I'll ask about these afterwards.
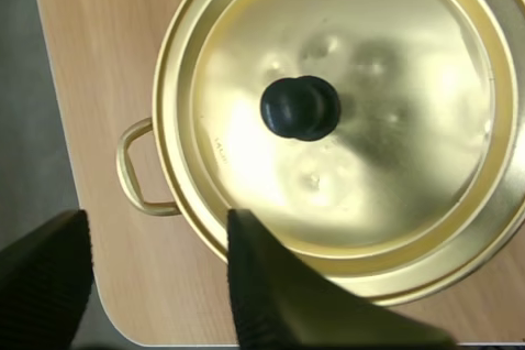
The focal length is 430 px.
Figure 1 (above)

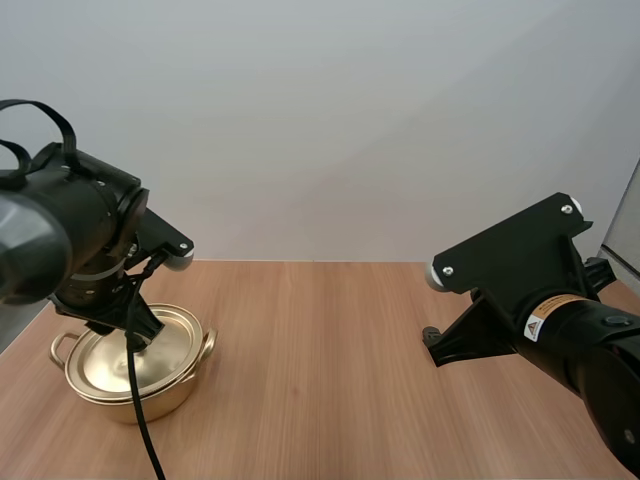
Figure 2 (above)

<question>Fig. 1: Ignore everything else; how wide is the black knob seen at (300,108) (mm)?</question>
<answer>Maybe 34 millimeters.</answer>
